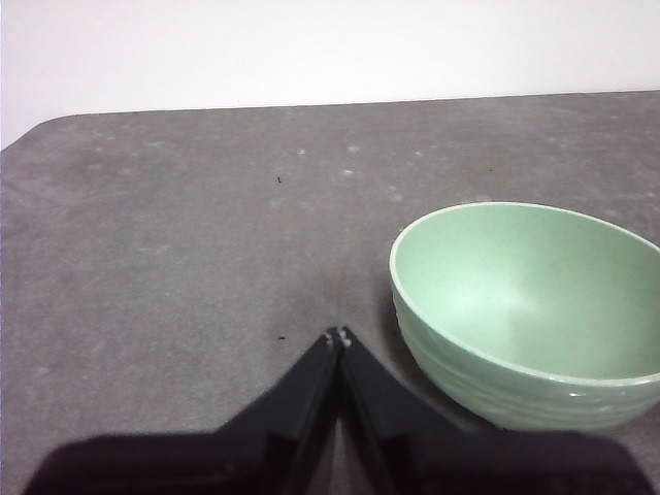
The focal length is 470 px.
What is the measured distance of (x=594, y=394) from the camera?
17.8 centimetres

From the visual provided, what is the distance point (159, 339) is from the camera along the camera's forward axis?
0.308 m

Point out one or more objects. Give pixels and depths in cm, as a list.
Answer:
- green bowl [531,308]: 30.4 cm

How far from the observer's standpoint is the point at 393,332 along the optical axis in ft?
1.027

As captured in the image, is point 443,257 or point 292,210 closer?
point 443,257

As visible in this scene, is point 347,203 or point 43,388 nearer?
point 43,388

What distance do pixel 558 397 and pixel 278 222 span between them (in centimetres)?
30.4

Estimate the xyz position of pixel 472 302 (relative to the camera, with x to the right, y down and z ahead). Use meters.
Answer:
(0.089, 0.036, 0.309)

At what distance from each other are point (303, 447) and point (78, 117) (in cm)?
79.4

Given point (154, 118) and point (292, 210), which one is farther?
point (154, 118)

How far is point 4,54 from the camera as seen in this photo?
0.671 metres

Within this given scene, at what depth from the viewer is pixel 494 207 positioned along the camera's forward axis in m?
0.302

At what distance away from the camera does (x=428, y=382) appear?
27.7 centimetres

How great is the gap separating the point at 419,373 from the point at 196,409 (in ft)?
0.428

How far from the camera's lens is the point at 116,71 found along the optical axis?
70.3 cm

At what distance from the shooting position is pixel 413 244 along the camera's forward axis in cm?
27.7

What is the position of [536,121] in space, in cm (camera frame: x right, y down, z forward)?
(28.6, -18.3, 67.7)

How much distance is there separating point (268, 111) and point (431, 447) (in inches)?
28.96
